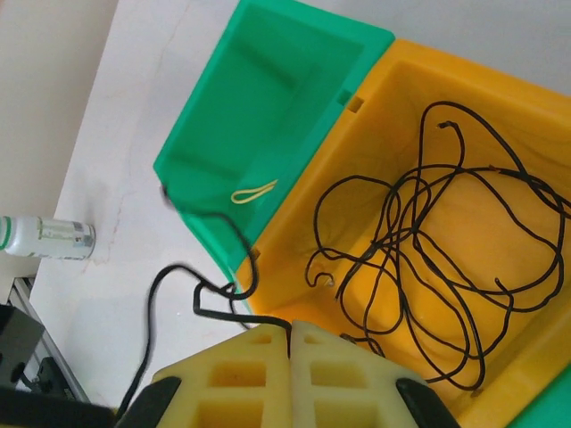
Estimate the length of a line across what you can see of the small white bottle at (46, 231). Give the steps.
Real size ≈ 4.6 cm
Endpoints: (45, 256), (48, 218)
Size in pixels = √((48 − 45)² + (256 − 218)²) = 38 px
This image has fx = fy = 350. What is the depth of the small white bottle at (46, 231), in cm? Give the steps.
Depth = focal length × real size / size in pixels = 350 × 4.6 / 38 = 42.4 cm
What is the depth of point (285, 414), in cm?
5.5
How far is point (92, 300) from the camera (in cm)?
44.1
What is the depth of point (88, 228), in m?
0.459
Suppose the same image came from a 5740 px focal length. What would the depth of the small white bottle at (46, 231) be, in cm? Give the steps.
Depth = focal length × real size / size in pixels = 5740 × 4.6 / 38 = 694.8 cm
